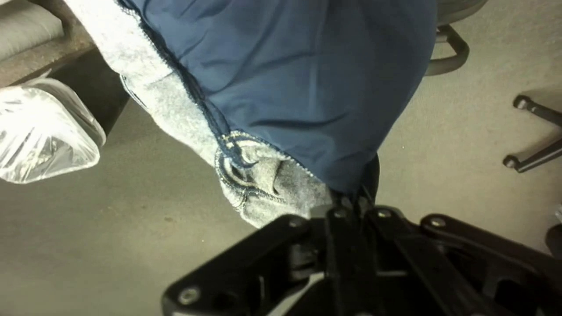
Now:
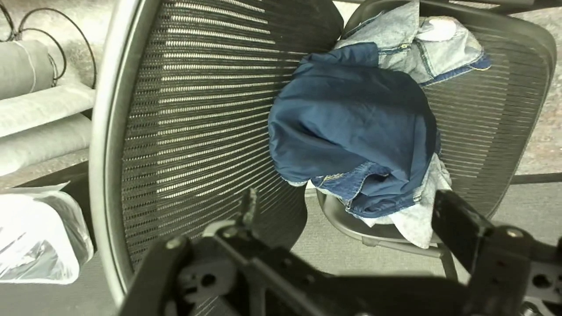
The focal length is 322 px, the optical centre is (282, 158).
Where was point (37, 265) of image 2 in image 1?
[56, 159]
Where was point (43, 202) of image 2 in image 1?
[36, 88]
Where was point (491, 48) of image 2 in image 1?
out of view
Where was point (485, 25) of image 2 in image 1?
out of view
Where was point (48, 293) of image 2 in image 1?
[77, 203]
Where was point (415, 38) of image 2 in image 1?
out of view
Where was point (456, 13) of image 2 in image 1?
out of view
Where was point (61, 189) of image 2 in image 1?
[47, 76]
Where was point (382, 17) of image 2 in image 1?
out of view
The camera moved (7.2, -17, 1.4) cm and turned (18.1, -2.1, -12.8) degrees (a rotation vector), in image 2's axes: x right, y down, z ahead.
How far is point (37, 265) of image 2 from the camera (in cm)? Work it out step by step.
Match in image 1: (56, 159)
Lens distortion: small
Without the rotation = (56, 159) rotated by (-18.1, 2.1, 12.8) degrees = (61, 212)
Disparity in y = 212 − 265 = -53 px
Pixels from centre = 212 − 158 = 54 px
Depth = (focal length × move down − pixels from centre × move ahead) ÷ disparity = (322 × (-17) − 54 × 1.4) ÷ (-53) = (-5474 − 75.6) ÷ (-53) = -5549.6 ÷ (-53) = 104.7 cm
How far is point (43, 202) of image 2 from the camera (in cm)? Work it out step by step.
Match in image 1: (36, 88)
Lens distortion: small
Without the rotation = (36, 88) rotated by (-18.1, 2.1, 12.8) degrees = (73, 143)
Disparity in y = 143 − 202 = -59 px
Pixels from centre = 143 − 158 = -15 px
Depth = (focal length × move down − pixels from centre × move ahead) ÷ disparity = (322 × (-17) − (-15) × 1.4) ÷ (-59) = (-5474 − (-21)) ÷ (-59) = -5453 ÷ (-59) = 92.4 cm
